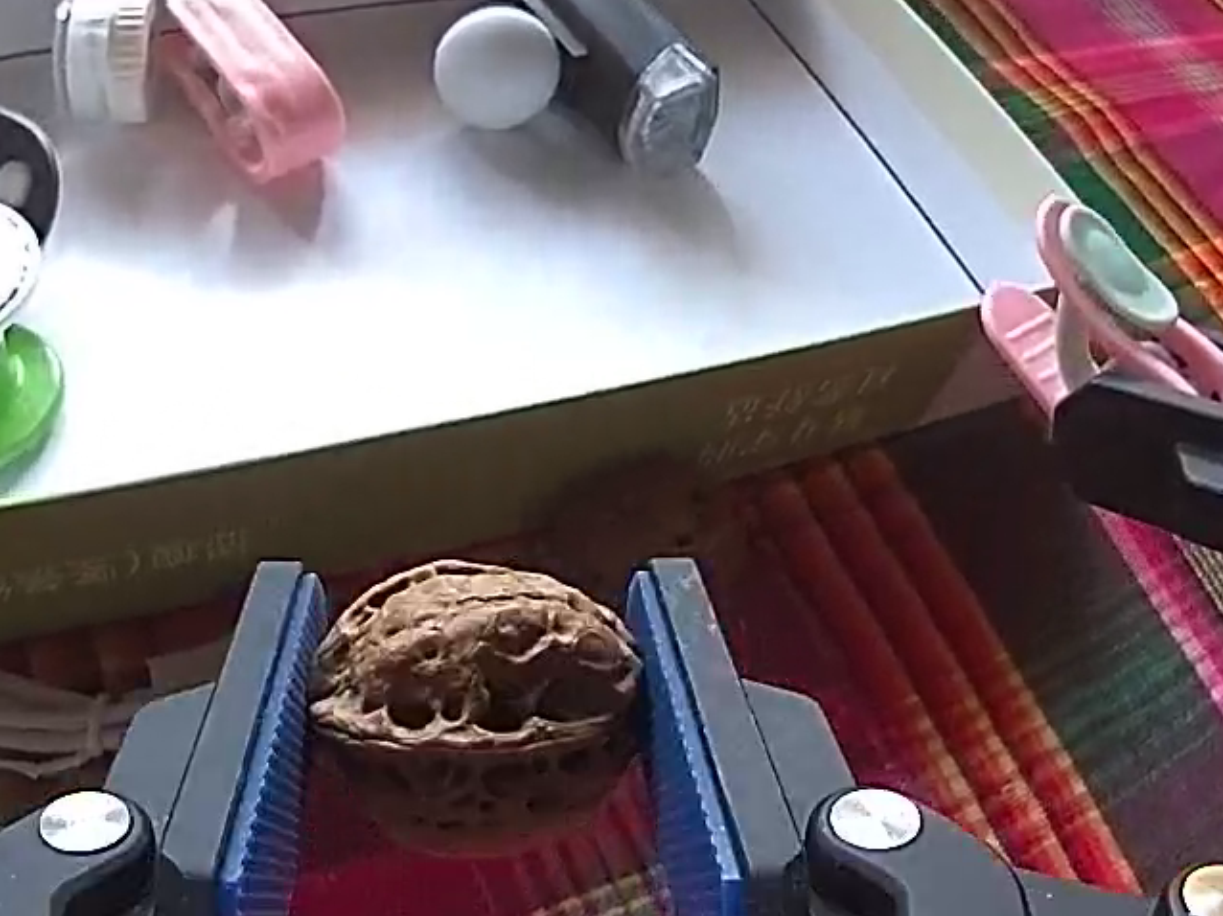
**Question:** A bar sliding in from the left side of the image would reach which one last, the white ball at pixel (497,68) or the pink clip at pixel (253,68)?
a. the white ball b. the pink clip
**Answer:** a

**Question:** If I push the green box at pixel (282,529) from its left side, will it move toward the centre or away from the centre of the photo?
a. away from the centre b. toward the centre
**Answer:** b

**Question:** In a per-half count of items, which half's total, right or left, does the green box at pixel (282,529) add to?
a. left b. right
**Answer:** a

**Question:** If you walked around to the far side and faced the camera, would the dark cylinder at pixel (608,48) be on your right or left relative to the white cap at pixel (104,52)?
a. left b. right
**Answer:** a

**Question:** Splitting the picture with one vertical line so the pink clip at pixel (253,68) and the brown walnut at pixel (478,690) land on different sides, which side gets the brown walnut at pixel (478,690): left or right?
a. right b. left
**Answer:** a

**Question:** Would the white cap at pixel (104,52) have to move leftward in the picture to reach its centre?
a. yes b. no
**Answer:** b

